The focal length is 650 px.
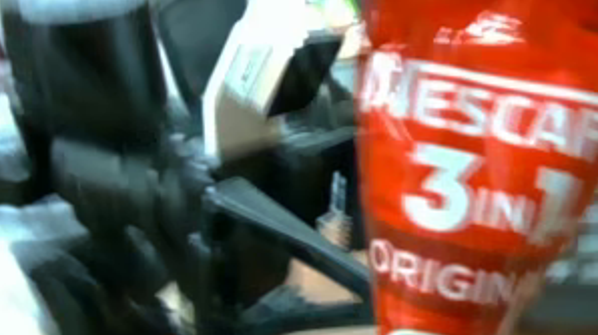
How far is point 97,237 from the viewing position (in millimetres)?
377

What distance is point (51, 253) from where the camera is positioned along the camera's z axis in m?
0.393

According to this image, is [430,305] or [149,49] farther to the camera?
[149,49]

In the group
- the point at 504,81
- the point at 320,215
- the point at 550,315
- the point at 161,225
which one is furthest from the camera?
the point at 550,315

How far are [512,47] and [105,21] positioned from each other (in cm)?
28.3

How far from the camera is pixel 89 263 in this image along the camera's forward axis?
1.256 feet

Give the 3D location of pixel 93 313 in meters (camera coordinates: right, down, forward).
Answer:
(-0.112, 0.082, 0.383)

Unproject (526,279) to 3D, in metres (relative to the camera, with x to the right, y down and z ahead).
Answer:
(0.024, 0.012, 0.064)

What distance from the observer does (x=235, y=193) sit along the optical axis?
0.848 ft

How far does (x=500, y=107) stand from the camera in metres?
0.059

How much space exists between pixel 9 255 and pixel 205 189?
225 millimetres

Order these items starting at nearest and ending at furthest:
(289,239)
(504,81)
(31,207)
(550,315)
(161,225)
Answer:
(504,81), (289,239), (161,225), (31,207), (550,315)

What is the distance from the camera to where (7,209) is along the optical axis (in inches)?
15.18

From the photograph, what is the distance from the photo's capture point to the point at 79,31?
31.6 cm

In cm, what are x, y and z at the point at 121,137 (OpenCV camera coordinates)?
(-8.5, -1.4, 34.1)

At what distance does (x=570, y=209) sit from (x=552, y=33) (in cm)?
1.7

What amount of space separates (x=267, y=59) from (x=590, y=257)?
24.7 cm

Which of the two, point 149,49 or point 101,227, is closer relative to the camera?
point 149,49

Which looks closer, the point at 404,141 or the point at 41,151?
the point at 404,141

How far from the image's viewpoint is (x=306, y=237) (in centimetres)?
24.7

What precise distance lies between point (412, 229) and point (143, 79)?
11.13 inches

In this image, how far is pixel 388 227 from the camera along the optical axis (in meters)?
0.067
